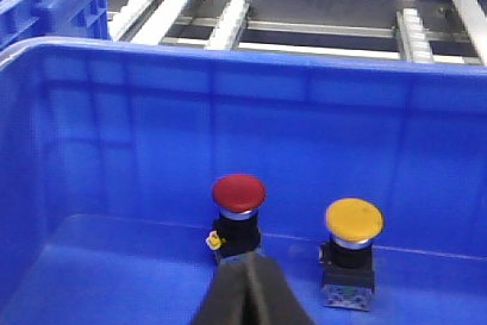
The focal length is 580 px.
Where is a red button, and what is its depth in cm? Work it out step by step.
Location: (237, 193)
Endpoints: (212, 193), (264, 193)
Apparent size = 264 − 212 = 52 px
True size ≈ 3.7 cm
Depth = focal length × true size / apparent size = 580 × 3.7 / 52 = 41.3 cm
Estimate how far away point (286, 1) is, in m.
1.051
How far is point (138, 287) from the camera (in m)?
0.431
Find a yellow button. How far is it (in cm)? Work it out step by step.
Location: (354, 218)
Endpoints: (326, 220), (382, 220)
Apparent size = 382 − 326 = 56 px
True size ≈ 3.7 cm
Depth = focal length × true size / apparent size = 580 × 3.7 / 56 = 38.3 cm
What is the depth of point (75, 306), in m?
0.416
